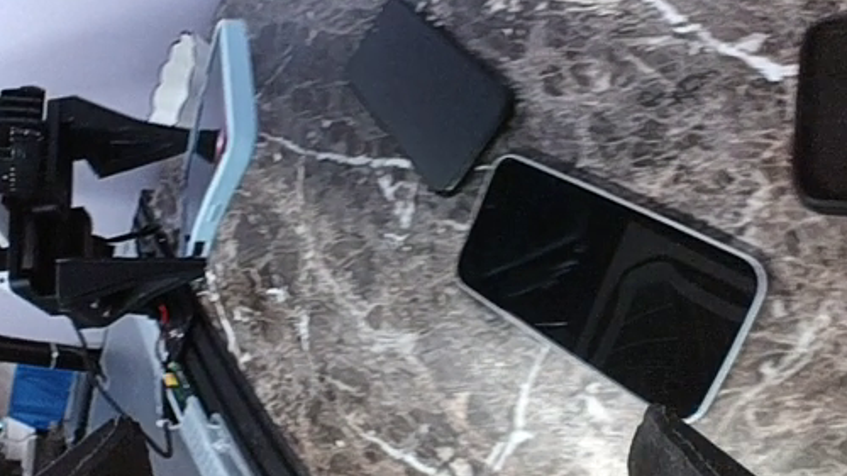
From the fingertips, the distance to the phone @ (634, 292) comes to 0.16m.
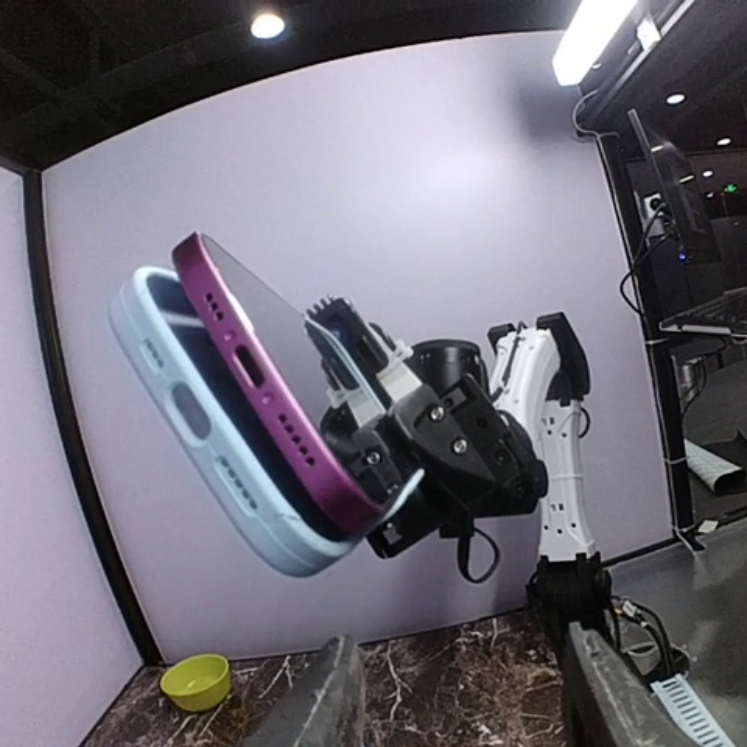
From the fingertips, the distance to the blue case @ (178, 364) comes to 0.08m.
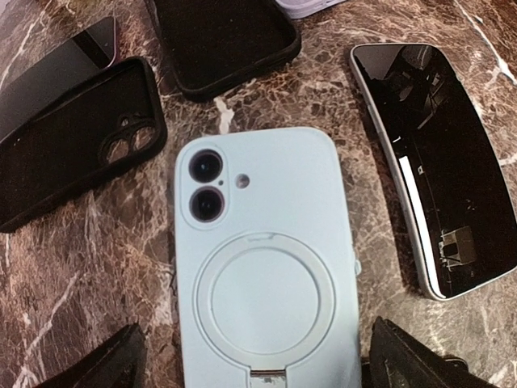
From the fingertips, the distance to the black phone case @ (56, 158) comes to 0.16m.
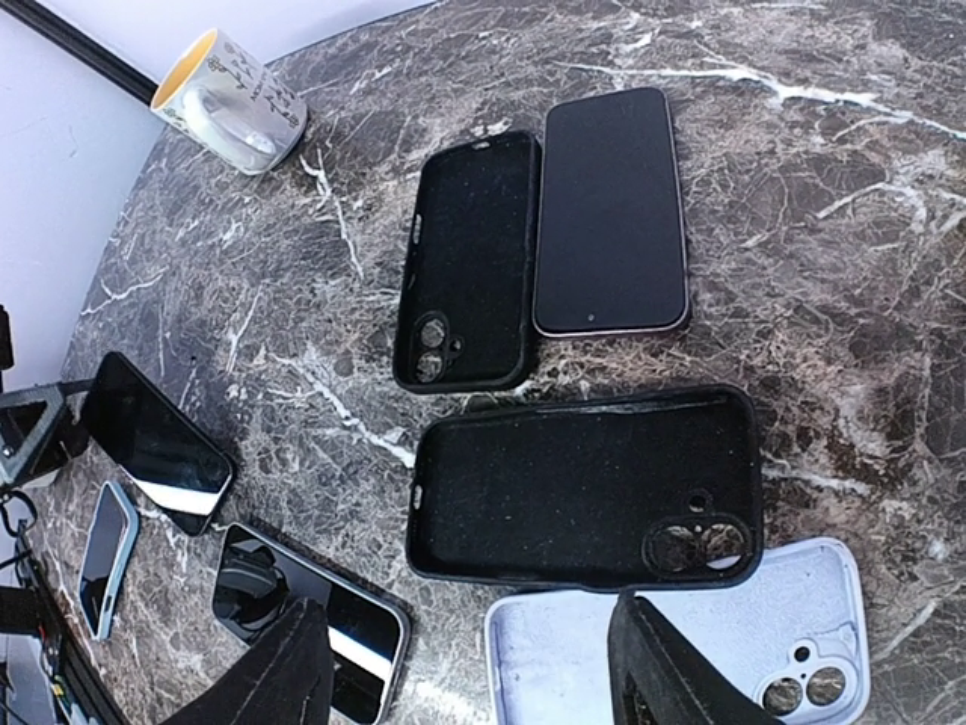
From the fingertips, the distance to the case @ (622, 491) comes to 0.11m.
